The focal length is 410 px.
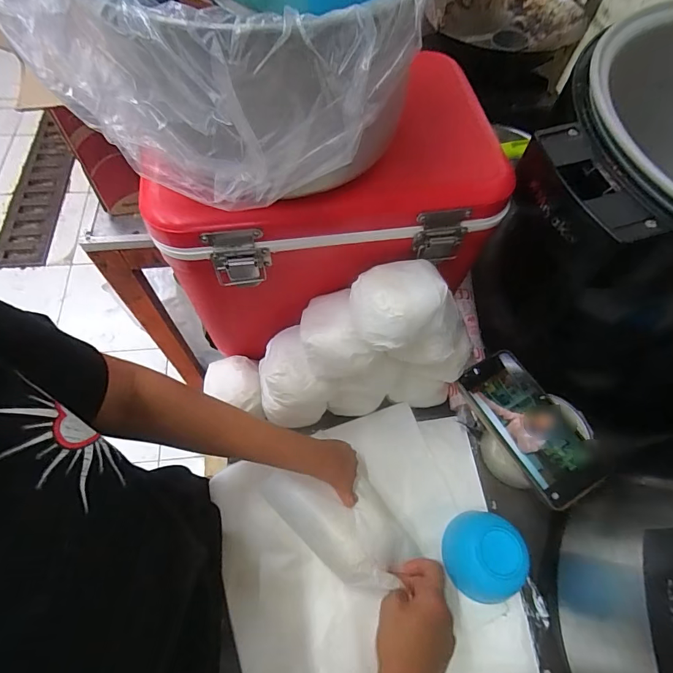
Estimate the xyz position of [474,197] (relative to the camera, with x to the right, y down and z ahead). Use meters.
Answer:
(0.115, -0.116, 0.343)

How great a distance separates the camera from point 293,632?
0.420m

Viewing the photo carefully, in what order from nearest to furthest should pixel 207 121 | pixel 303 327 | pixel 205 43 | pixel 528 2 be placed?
pixel 205 43
pixel 207 121
pixel 303 327
pixel 528 2

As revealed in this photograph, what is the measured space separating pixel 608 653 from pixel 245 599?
13.99 inches

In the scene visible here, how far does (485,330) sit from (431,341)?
0.679 ft

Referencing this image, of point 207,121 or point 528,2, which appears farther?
point 528,2

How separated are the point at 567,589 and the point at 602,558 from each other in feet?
0.164

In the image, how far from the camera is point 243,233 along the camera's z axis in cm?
32.8

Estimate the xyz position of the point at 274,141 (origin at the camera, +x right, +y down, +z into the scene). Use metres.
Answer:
(-0.037, -0.114, 0.242)

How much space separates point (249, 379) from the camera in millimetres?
496

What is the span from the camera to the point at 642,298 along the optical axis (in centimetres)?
43.9

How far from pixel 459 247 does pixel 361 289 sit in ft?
0.341

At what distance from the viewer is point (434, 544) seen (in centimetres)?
46.5

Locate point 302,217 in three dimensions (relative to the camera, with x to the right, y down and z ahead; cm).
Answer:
(-2.7, -9.5, 32.9)

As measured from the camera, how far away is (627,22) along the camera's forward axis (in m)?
0.393

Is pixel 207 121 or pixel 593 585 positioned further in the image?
pixel 593 585

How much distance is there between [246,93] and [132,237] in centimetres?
52.1

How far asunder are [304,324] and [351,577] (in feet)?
0.845

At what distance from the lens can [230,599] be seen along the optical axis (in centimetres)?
43.4

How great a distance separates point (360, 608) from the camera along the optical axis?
42.9 centimetres

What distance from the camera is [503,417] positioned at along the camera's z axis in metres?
0.450

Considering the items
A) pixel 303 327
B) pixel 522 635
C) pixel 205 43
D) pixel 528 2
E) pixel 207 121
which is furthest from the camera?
pixel 528 2
